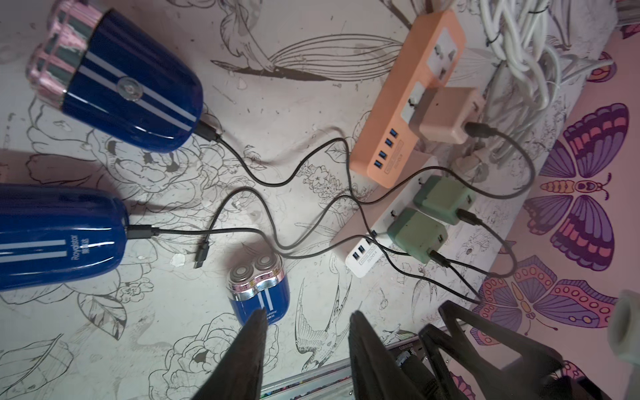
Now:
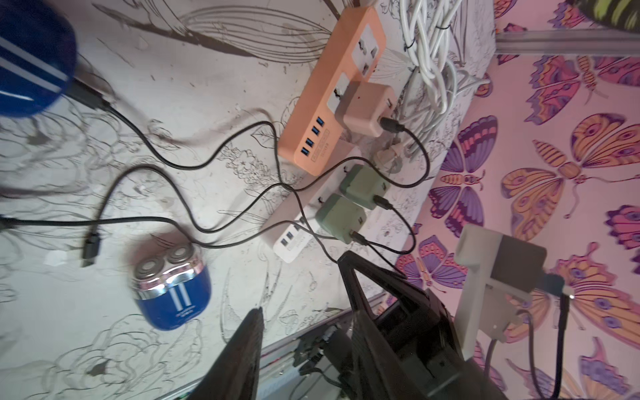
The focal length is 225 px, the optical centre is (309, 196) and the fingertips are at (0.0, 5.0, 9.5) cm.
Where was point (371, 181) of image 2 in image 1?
[453, 193]
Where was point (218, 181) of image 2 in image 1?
[295, 196]
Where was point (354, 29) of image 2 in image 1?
[429, 36]
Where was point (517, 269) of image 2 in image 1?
out of view
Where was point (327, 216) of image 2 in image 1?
[400, 231]
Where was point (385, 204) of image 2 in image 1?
[471, 219]
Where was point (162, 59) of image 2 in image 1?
[256, 94]
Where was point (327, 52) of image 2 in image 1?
[399, 63]
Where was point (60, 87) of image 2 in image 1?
[191, 126]
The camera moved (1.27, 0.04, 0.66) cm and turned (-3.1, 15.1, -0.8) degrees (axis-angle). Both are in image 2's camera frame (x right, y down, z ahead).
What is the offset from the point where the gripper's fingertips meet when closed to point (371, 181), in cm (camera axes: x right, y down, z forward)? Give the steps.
Same point in image 1: (453, 193)
Lens distortion: small
Corrected for the turn = (453, 193) rotated by (3.1, -15.1, 0.8) degrees = (380, 183)
Shift in x = 380 - 371 = 9 px, too small to triangulate
Depth by eye ≈ 26.5 cm
Right of the camera ≈ 7.3 cm
Down from the camera ≈ -1.6 cm
From the fingertips = (right, down, depth) - fingertips = (7.3, -1.6, 26.5) - (0.0, 5.0, 9.5) = (7.3, -6.6, 17.0) cm
Is that point where the fingertips would close? no
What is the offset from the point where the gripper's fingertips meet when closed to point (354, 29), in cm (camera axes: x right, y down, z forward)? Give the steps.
Same point in image 1: (429, 36)
Lens distortion: small
Corrected for the turn = (429, 36) rotated by (3.1, -15.1, 0.8) degrees = (366, 35)
Shift in x = 366 - 354 = 12 px
Pixels from centre = 366 - 309 = 57 px
Depth = (focal length * move right - pixels from centre * move ahead) / shift = (225 * 1.27 - 57 * 0.66) / 12 = (285.75 - 37.62) / 12 = 248.13 / 12 = 20.7 cm
Right of the camera ≈ 4.2 cm
Down from the camera ≈ -14.4 cm
From the fingertips = (right, down, depth) - fingertips = (4.2, -14.4, 20.7) - (0.0, 5.0, 9.5) = (4.2, -19.4, 11.2) cm
Is that point where the fingertips would close? no
